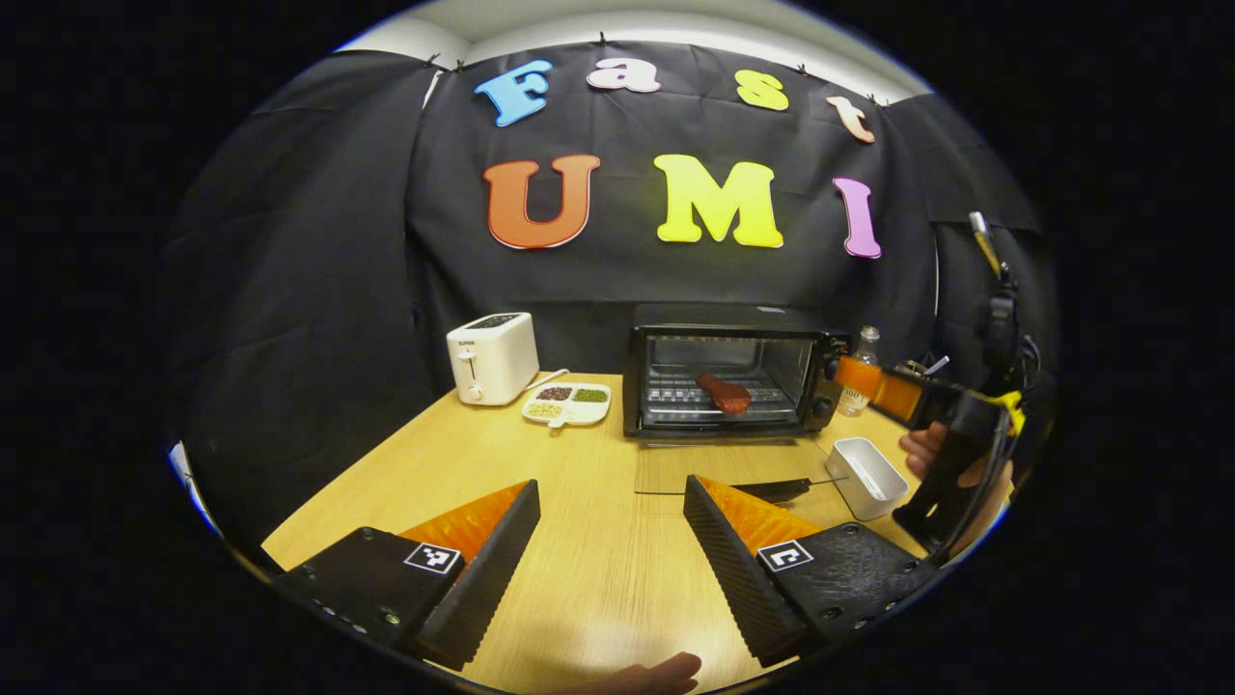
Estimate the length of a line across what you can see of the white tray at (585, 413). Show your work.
True size ≈ 14.9 cm
Edge pixels: (526, 400), (609, 405)
Size in the image = sqrt((609 - 526)^2 + (405 - 400)^2) = 83 px
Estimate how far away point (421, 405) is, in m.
0.735
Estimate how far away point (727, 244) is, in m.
0.660
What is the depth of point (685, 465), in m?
0.378
